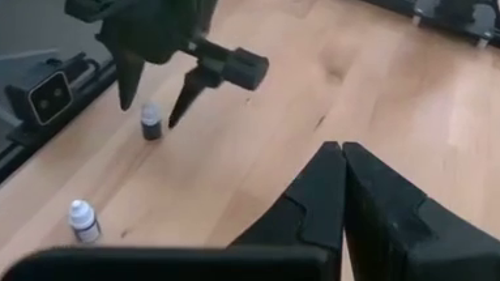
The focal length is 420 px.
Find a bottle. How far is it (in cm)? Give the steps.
Position in the image: (152, 118)
Endpoints: (151, 103), (151, 140)
Size in pixels = 140 − 103 = 37 px
Physical size ≈ 3.8 cm
Distance from the camera = focal length × physical size ÷ size in pixels = 420 × 3.8 ÷ 37 = 43.1 cm
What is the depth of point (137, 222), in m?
0.367
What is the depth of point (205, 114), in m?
0.468
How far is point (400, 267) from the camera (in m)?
0.065
